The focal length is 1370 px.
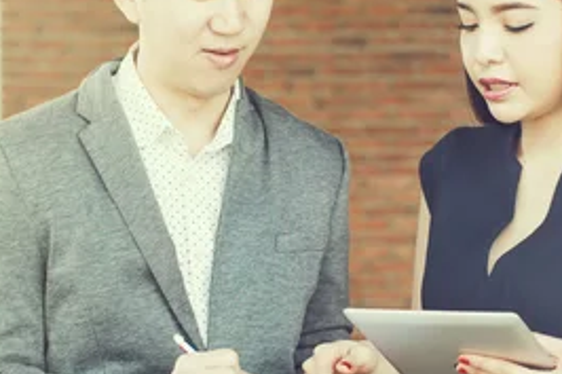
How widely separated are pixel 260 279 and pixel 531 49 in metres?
0.46

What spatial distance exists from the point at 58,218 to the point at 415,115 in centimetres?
395

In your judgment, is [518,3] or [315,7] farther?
[315,7]

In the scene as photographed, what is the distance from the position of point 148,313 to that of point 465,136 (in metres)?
0.60

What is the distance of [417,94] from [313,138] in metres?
3.67

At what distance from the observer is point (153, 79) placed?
177 centimetres

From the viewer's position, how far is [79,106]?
1.75 m

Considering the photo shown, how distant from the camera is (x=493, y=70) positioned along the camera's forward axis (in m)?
1.79

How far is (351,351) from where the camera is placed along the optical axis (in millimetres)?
1719

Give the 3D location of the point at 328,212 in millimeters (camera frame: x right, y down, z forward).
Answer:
(63, 34, 1818)

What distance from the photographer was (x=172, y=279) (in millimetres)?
1658

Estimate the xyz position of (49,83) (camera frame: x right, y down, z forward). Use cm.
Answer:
(-92, -41, 544)

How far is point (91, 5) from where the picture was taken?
5429 mm

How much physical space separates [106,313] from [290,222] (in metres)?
0.28

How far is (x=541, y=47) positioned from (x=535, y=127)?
0.18 meters

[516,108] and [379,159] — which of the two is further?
[379,159]

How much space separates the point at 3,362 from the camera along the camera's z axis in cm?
161

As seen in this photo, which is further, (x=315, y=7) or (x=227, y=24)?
(x=315, y=7)

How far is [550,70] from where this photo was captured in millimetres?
1785

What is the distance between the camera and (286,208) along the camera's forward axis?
5.82 feet

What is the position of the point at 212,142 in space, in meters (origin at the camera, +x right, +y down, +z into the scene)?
(-0.09, -0.06, 1.78)
